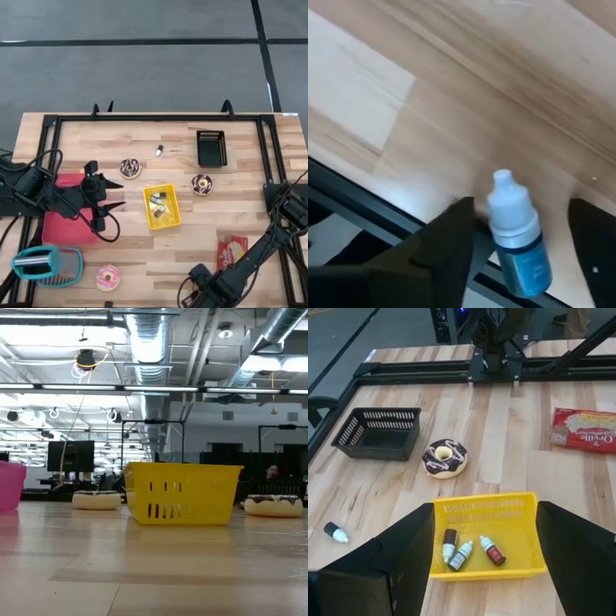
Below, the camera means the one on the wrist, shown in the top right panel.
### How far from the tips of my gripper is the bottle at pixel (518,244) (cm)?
It measures 1.9 centimeters.

